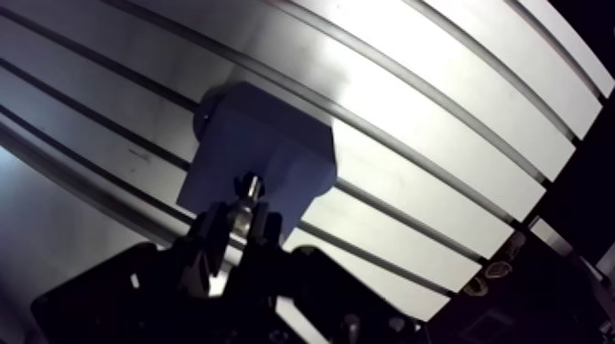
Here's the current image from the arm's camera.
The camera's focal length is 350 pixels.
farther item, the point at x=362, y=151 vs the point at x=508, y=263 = the point at x=508, y=263
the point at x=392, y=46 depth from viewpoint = 0.230 metres
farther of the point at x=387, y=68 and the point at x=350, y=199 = the point at x=350, y=199
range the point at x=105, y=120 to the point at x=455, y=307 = 1.802 metres
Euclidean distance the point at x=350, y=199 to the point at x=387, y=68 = 0.109 metres
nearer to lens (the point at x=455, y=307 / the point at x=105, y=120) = the point at x=105, y=120
